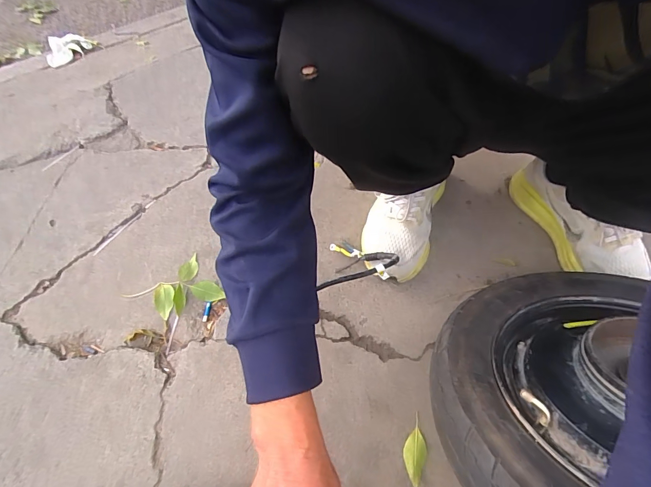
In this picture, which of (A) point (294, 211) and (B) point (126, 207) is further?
(B) point (126, 207)

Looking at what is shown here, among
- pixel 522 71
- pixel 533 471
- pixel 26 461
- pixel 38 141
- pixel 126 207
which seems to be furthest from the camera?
pixel 38 141

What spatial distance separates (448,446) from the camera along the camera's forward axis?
1.093ft

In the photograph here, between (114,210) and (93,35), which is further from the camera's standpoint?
(93,35)

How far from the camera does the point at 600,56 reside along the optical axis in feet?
0.75

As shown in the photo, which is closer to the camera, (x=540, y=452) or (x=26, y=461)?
(x=540, y=452)

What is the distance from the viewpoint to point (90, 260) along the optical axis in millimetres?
648

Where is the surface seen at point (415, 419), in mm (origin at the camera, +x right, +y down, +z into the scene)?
(113, 222, 459)

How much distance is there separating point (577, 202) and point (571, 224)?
0.181 feet

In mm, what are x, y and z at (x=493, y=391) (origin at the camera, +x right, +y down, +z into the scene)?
(160, 141, 348)

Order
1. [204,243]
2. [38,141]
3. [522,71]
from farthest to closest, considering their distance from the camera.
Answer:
[38,141] → [204,243] → [522,71]

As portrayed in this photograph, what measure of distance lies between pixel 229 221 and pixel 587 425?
35.7cm

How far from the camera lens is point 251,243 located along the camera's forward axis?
1.088 feet

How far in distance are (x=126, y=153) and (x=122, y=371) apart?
51.1 centimetres

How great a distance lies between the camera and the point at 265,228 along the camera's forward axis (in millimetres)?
338

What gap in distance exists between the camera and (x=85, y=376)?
512 mm

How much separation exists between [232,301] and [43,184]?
0.70 m

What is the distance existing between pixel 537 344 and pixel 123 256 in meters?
0.65

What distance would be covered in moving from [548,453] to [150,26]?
5.400 ft

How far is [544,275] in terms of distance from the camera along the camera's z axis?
0.49 metres

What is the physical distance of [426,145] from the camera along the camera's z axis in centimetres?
31.6

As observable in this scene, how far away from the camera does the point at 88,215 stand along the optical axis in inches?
27.84

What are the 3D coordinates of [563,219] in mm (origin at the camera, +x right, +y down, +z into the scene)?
(364, -37, 566)
